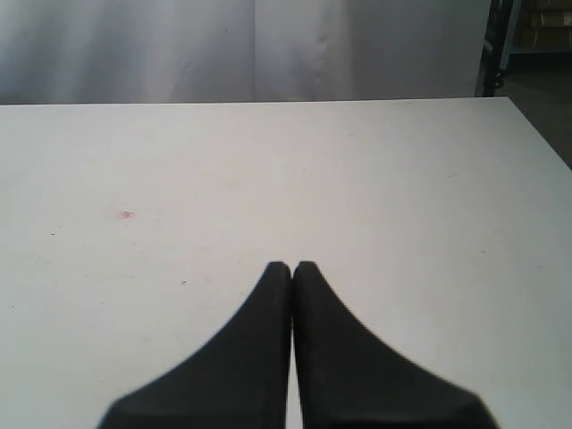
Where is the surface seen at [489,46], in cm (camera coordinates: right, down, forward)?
(39.5, -28.8, 86.0)

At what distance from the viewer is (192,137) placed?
0.592 metres

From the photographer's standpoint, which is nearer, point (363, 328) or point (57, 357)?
point (363, 328)

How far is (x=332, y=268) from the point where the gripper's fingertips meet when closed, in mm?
264

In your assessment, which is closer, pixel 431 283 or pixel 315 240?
pixel 431 283

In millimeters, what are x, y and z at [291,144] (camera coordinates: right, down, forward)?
(9, -67, 570)

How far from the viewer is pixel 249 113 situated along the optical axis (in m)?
0.651

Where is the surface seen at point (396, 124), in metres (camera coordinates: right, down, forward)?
(0.153, -0.098, 0.607)

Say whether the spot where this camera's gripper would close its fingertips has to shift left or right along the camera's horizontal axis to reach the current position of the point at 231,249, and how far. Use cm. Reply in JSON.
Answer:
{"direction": "left", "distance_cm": 5.0}

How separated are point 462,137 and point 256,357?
0.558 meters

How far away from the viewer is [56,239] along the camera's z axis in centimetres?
42.3

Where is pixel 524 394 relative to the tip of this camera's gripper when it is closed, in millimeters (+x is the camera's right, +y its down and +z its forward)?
(149, 92, 160)

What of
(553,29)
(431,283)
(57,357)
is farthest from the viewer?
(553,29)

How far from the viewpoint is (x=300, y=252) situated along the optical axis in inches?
15.66

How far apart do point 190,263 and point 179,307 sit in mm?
50

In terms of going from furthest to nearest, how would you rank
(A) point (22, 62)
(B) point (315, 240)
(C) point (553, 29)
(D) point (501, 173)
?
(C) point (553, 29), (A) point (22, 62), (D) point (501, 173), (B) point (315, 240)

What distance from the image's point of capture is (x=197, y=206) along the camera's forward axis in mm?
462

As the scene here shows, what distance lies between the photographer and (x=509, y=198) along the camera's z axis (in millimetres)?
454

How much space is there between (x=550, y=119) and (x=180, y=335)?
246.6 cm

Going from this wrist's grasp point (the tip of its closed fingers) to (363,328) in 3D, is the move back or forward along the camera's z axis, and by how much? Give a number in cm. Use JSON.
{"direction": "back", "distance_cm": 3.8}

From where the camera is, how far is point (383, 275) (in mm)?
370

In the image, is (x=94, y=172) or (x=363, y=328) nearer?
(x=363, y=328)

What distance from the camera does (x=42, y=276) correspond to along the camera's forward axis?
382 millimetres

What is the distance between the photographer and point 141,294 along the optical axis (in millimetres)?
361

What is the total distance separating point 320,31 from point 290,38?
0.175 feet

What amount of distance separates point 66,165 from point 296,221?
0.987 ft

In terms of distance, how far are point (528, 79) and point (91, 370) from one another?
9.940 ft
